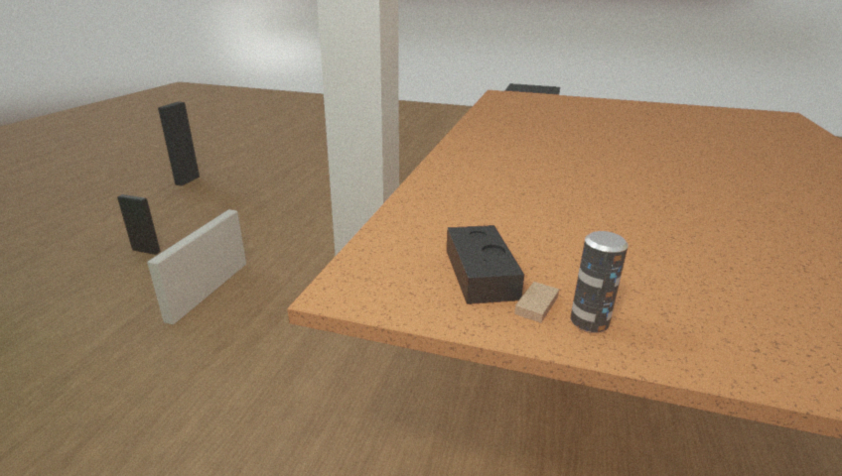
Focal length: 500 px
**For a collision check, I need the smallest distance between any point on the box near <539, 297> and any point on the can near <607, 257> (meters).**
0.030

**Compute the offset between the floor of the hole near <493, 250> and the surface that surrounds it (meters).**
0.006

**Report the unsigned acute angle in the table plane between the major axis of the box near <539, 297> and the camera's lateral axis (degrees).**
59

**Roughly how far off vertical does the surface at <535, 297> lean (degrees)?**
90

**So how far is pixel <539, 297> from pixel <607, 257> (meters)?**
0.135

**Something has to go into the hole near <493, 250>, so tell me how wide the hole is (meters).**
0.037

